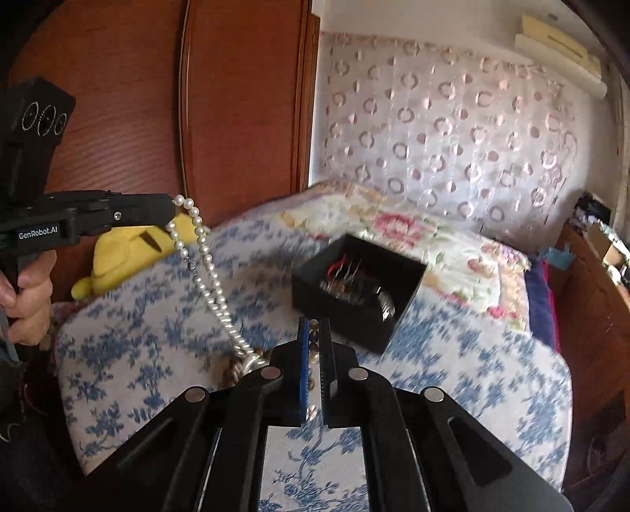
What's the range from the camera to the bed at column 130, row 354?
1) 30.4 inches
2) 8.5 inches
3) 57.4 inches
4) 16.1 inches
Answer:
2
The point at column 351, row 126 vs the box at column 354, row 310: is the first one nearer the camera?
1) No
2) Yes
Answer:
1
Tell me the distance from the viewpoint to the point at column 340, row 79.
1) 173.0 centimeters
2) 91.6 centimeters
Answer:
1
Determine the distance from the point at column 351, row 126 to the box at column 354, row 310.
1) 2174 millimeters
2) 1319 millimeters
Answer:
1
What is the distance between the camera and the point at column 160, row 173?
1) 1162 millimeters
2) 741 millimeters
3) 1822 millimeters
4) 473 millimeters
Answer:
2
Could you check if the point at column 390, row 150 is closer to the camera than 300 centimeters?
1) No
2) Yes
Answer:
2
